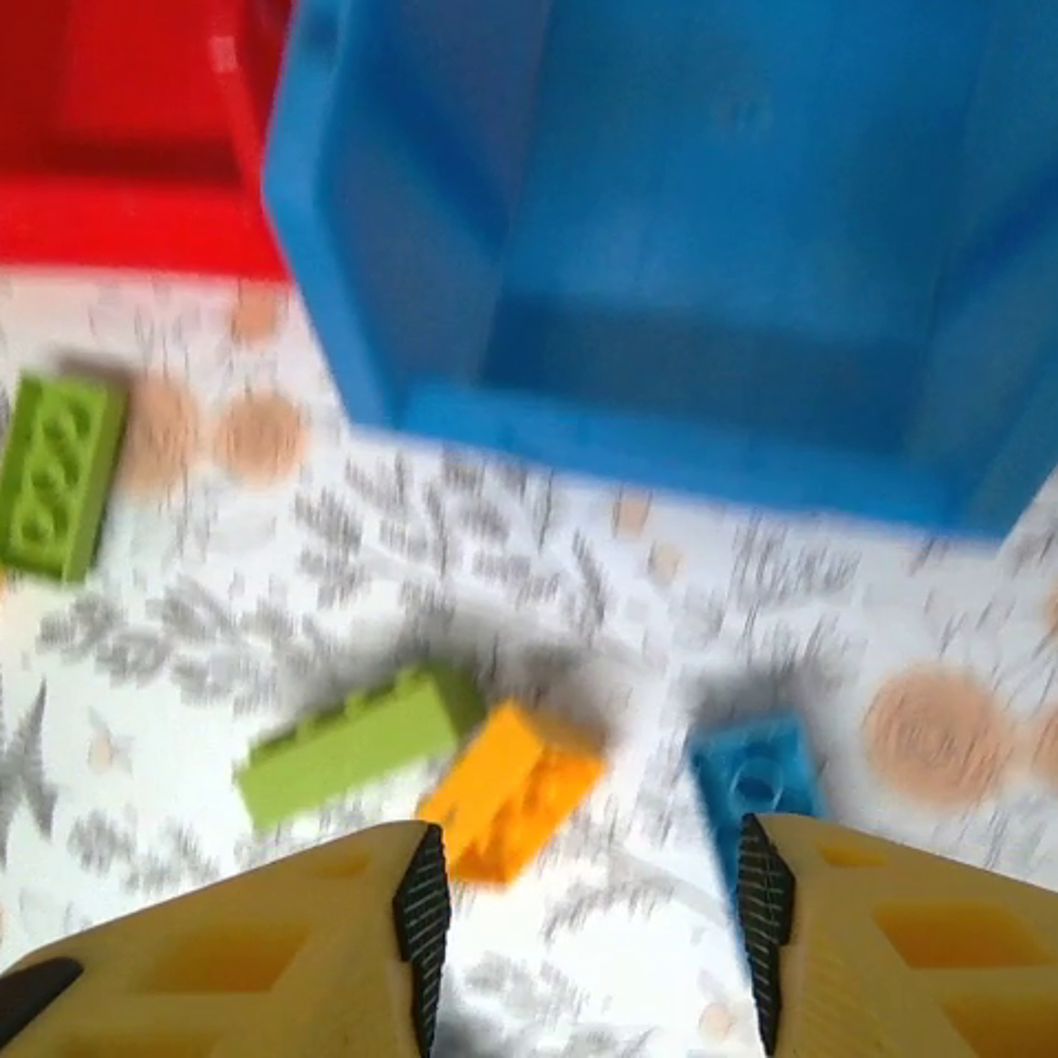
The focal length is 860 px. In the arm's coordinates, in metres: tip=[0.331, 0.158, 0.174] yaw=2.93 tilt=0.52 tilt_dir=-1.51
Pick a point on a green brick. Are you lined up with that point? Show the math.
Green brick: at (65, 428)
Spot straight below the gripper: (670, 685)
Error right in the image ≈ -0.191 m
Error up in the image ≈ 0.082 m
Image right, in the arm's axes = (cos(yaw), sin(yaw)) = (cos(2.93), sin(2.93)) = (-0.978, 0.210)
Image up, in the arm's axes = (-sin(yaw), cos(yaw)) = (-0.210, -0.978)
Move = error right × image right + error up × image up = -0.191 × (-0.978, 0.210) + 0.082 × (-0.210, -0.978) = (0.170, -0.120) m
New position = tip + move = (0.331, 0.158) + (0.170, -0.120) = (0.501, 0.038) m
Length of the move = √(0.170² + (-0.120)²) = 0.208 m
Lined up (within 0.02 m)? 0.208 ≥ 0.02, so no
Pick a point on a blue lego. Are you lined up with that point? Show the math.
Blue lego: at (750, 765)
Spot straight below the gripper: (670, 685)
Error right in the image ≈ 0.021 m
Error up in the image ≈ -0.018 m
Image right, in the arm's axes = (cos(yaw), sin(yaw)) = (cos(2.93), sin(2.93)) = (-0.978, 0.210)
Image up, in the arm's axes = (-sin(yaw), cos(yaw)) = (-0.210, -0.978)
Move = error right × image right + error up × image up = 0.021 × (-0.978, 0.210) + (-0.018) × (-0.210, -0.978) = (-0.017, 0.022) m
New position = tip + move = (0.331, 0.158) + (-0.017, 0.022) = (0.314, 0.180) m
Length of the move = √((-0.017)² + 0.022²) = 0.028 m
Lined up (within 0.02 m)? 0.028 ≥ 0.02, so no
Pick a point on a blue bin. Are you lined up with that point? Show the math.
Blue bin: at (834, 254)
Spot straight below the gripper: (670, 685)
Error right in the image ≈ 0.049 m
Error up in the image ≈ 0.123 m
Image right, in the arm's axes = (cos(yaw), sin(yaw)) = (cos(2.93), sin(2.93)) = (-0.978, 0.210)
Image up, in the arm's axes = (-sin(yaw), cos(yaw)) = (-0.210, -0.978)
Move = error right × image right + error up × image up = 0.049 × (-0.978, 0.210) + 0.123 × (-0.210, -0.978) = (-0.074, -0.110) m
New position = tip + move = (0.331, 0.158) + (-0.074, -0.110) = (0.257, 0.048) m
Length of the move = √((-0.074)² + (-0.110)²) = 0.133 m
Lined up (within 0.02 m)? 0.133 ≥ 0.02, so no
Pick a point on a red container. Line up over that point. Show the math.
Red container: at (51, 131)
Spot straight below the gripper: (670, 685)
Error right in the image ≈ -0.198 m
Error up in the image ≈ 0.180 m
Image right, in the arm's axes = (cos(yaw), sin(yaw)) = (cos(2.93), sin(2.93)) = (-0.978, 0.210)
Image up, in the arm's axes = (-sin(yaw), cos(yaw)) = (-0.210, -0.978)
Move = error right × image right + error up × image up = -0.198 × (-0.978, 0.210) + 0.180 × (-0.210, -0.978) = (0.156, -0.218) m
New position = tip + move = (0.331, 0.158) + (0.156, -0.218) = (0.487, -0.060) m
Length of the move = √(0.156² + (-0.218)²) = 0.268 m
Lined up to begin with (within 0.02 m)? 0.268 ≥ 0.02, so no
